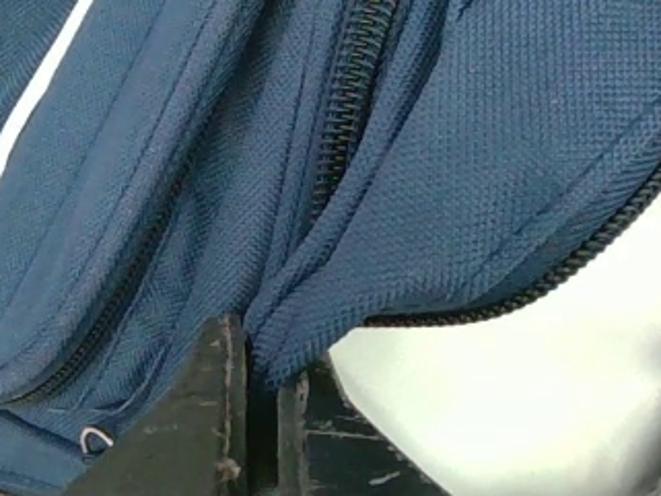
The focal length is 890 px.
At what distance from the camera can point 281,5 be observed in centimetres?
14.4

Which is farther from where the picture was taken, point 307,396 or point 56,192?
point 56,192

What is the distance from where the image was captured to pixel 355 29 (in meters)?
0.130

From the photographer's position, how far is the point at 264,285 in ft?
0.441

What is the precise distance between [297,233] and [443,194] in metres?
0.024

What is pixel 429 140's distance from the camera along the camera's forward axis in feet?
0.404

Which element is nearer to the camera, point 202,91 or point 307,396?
point 307,396

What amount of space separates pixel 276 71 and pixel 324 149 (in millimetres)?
16

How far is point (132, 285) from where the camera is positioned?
5.90 inches

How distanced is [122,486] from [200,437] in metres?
0.015

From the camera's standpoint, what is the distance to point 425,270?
0.121 metres

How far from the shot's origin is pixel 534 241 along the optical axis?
0.120 m

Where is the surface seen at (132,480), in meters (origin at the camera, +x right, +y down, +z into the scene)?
(-0.019, 0.022, 0.082)

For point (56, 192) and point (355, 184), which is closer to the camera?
point (355, 184)

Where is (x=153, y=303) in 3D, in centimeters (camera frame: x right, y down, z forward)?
(-3.0, 0.9, 15.0)

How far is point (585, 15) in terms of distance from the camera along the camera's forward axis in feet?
0.405

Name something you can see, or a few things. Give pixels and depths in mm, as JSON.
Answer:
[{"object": "student bag", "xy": [161, 7], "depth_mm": 147}]
